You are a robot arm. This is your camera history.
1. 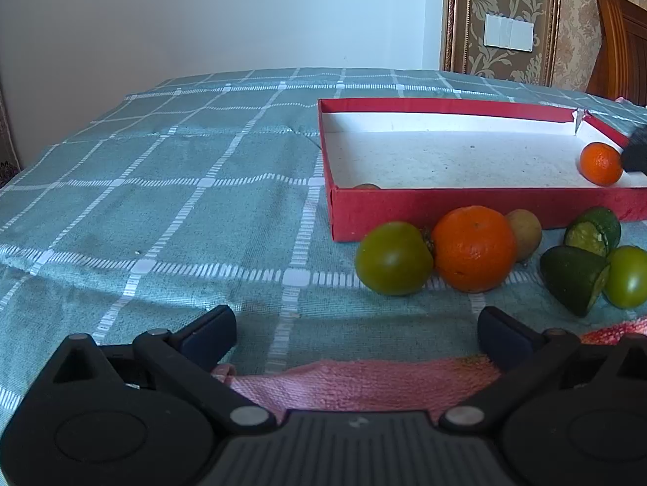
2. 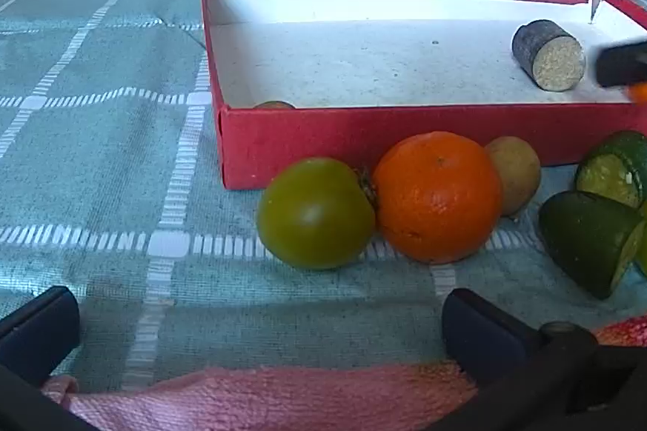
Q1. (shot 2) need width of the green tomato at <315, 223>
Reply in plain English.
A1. The width across the green tomato at <315, 223> works out to 3 centimeters.

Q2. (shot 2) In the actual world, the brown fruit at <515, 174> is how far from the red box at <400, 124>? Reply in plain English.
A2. Measured in 3D, the distance from the brown fruit at <515, 174> to the red box at <400, 124> is 5 centimeters.

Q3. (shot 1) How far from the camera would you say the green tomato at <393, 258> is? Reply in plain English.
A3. The depth of the green tomato at <393, 258> is 16 centimeters.

